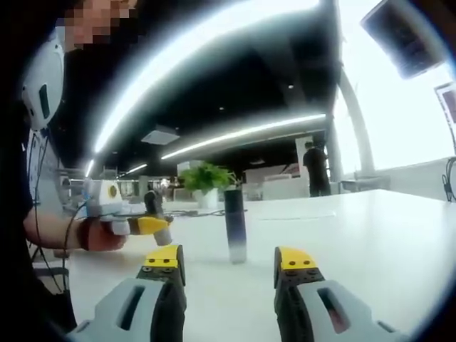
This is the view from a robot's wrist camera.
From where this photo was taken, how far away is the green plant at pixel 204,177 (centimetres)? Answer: Depth: 94.1cm.
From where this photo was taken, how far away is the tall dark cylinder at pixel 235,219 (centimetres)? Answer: Depth: 22.2cm.
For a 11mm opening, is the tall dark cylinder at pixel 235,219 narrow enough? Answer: No.
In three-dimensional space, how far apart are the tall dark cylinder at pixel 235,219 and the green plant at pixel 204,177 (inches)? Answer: Somewhere around 29.4in.
